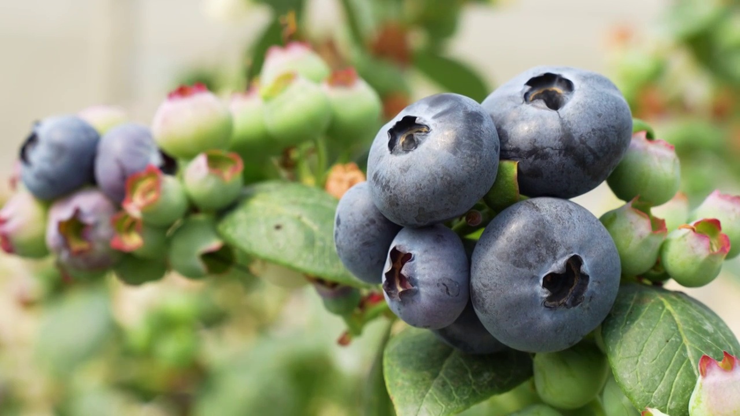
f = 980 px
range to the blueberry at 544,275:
10.2 centimeters.
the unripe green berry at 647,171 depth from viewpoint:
11.6 centimeters.
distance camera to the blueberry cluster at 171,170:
13.6 centimeters.
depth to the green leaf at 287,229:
12.7 centimeters.
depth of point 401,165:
10.4 centimeters.
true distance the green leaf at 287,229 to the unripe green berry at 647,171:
4.6 centimeters.
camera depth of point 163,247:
13.4 centimeters.
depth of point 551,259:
10.2 centimeters.
